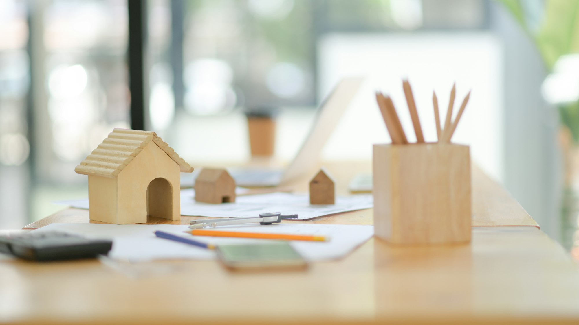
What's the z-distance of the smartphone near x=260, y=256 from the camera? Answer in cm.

82.3

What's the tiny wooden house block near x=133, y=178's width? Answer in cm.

10.9

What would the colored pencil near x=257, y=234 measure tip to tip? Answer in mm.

153

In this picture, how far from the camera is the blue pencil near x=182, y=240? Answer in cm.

90.9

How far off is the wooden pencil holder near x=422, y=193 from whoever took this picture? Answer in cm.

91.3

